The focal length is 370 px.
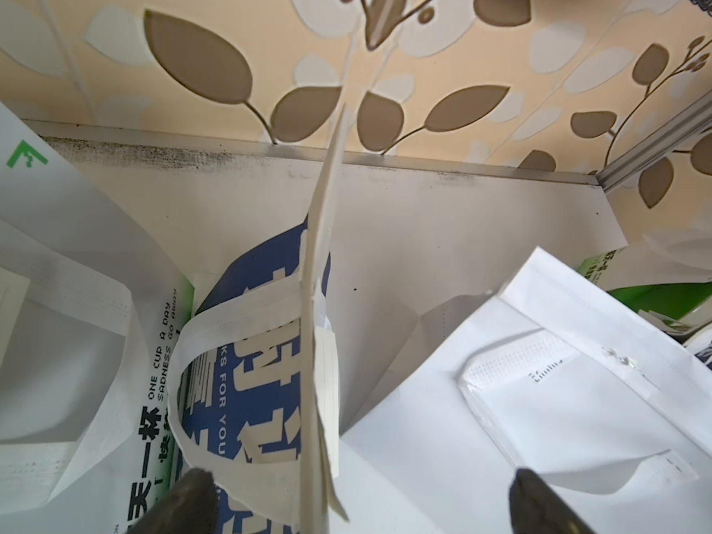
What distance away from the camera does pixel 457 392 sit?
0.961 ft

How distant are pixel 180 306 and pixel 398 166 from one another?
0.352m

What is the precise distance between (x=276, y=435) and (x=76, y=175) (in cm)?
16.6

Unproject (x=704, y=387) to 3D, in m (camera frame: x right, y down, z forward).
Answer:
(0.223, 0.072, 0.227)

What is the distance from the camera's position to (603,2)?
0.408 meters

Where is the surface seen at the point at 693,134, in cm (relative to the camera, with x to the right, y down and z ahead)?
(58.8, -21.5, 63.3)

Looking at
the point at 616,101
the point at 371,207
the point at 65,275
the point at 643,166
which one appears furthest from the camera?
the point at 643,166

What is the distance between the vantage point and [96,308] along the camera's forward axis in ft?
0.663

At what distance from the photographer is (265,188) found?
43.6 cm

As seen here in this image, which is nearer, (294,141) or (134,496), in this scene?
(134,496)

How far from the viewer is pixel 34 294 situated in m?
0.174

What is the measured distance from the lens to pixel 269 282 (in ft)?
0.743

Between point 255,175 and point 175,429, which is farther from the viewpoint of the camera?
point 255,175

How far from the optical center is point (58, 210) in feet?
0.623

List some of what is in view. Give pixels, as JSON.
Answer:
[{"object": "cream receipt", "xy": [318, 351]}]

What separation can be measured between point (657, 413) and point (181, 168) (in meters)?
0.469

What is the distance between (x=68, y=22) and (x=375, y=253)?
1.138 ft

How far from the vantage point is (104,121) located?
406mm
